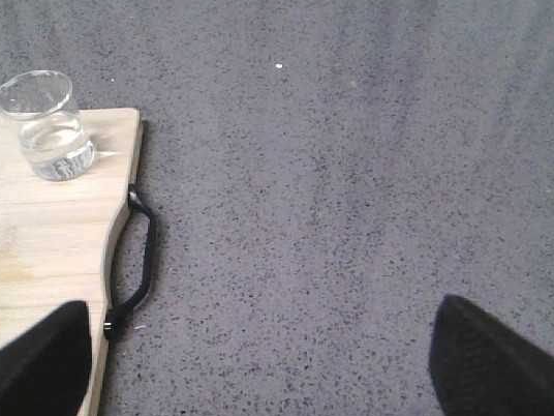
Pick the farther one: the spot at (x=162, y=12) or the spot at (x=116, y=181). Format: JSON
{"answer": "spot at (x=162, y=12)"}
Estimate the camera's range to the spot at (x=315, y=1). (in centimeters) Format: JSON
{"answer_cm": 54.9}
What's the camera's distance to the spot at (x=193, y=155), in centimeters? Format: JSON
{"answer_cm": 39.4}
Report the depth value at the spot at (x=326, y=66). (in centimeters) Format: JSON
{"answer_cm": 47.1}
